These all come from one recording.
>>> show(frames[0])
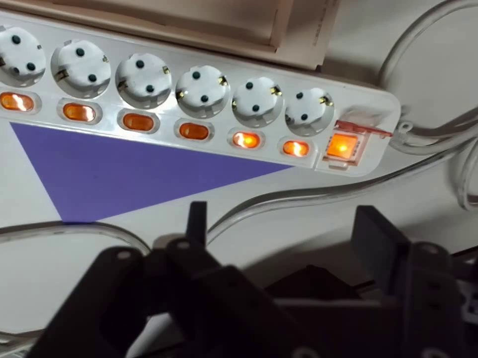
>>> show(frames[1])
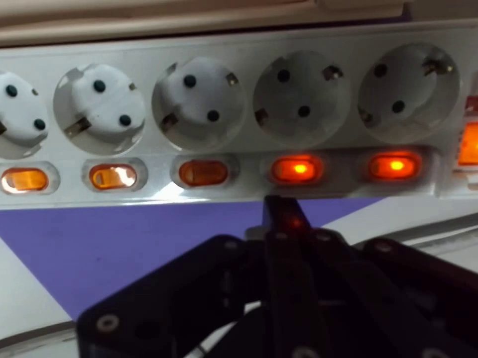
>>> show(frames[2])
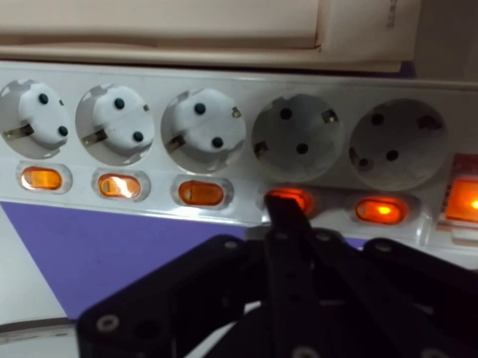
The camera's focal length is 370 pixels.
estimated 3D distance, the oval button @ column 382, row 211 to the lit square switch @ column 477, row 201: 4.0 centimetres
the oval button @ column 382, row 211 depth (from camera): 17.1 centimetres
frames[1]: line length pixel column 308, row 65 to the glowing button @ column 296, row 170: 4.6 centimetres
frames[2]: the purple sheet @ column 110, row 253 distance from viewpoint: 23.7 centimetres
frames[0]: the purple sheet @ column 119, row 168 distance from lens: 32.0 centimetres
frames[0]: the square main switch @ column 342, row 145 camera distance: 30.7 centimetres
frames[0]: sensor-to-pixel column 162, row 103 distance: 26.2 centimetres
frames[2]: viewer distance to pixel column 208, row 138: 18.4 centimetres
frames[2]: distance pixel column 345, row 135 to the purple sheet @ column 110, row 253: 16.6 centimetres
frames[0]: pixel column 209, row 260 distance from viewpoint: 11.1 centimetres
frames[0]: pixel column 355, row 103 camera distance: 28.9 centimetres
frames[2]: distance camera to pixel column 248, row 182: 17.4 centimetres
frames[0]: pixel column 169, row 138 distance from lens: 27.8 centimetres
